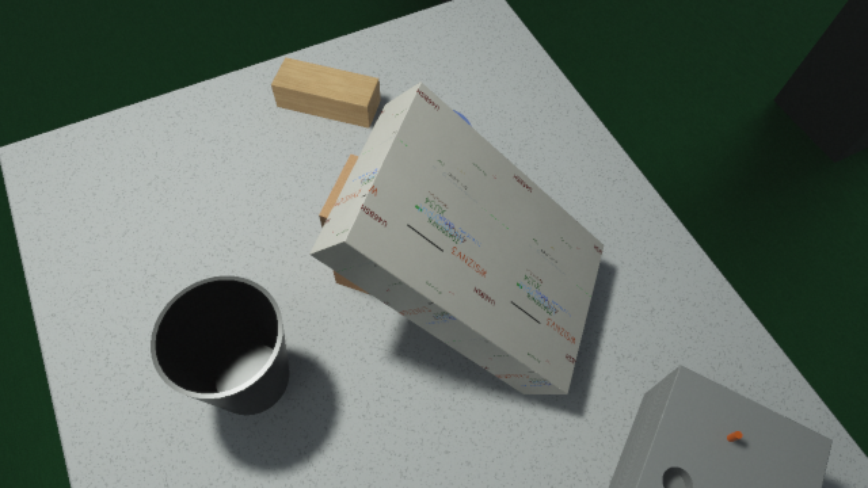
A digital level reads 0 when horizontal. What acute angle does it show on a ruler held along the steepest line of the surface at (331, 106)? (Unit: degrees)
89 deg.
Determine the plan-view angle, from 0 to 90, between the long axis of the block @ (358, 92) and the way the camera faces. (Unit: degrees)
78 deg.
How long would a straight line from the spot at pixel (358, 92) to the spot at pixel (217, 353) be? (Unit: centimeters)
26.8 cm.
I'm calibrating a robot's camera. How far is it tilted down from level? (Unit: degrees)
61 deg.
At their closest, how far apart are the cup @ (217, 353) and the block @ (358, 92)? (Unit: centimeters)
22.5 cm.
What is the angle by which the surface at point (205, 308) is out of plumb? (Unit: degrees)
8 deg.
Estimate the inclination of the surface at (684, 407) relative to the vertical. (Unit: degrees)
90 deg.
